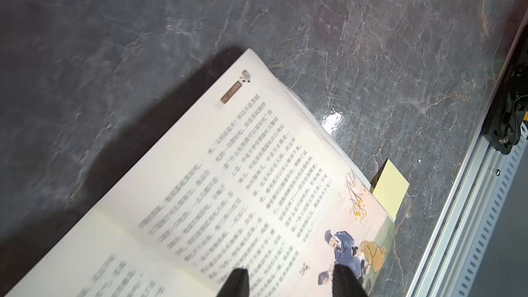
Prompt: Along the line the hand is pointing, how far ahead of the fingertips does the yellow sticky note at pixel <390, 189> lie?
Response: 7.3in

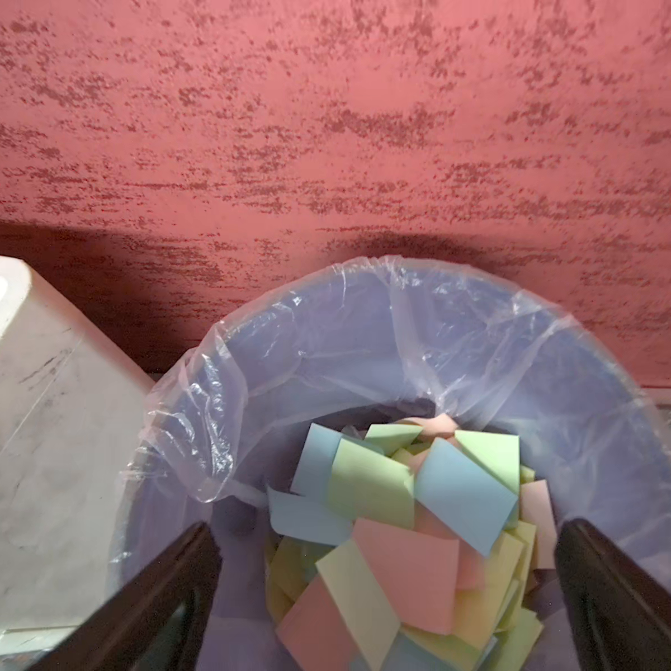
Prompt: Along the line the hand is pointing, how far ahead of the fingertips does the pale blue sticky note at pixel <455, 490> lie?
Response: 5.5in

